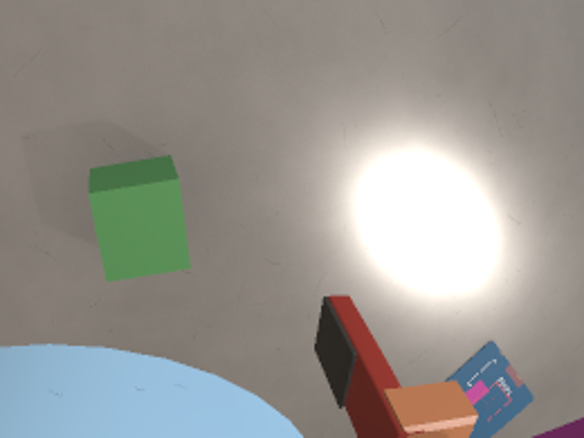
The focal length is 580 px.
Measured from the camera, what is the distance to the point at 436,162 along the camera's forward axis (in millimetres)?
264

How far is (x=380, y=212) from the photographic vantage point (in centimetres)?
26.5

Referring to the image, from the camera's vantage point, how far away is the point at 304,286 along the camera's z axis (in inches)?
10.61

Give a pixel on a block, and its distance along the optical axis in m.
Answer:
(138,219), 0.202 m

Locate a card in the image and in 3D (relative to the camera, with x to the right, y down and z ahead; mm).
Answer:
(490, 391), at (132, 108, 348)

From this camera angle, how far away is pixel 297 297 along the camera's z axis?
27.1cm

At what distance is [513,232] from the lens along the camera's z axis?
297 millimetres
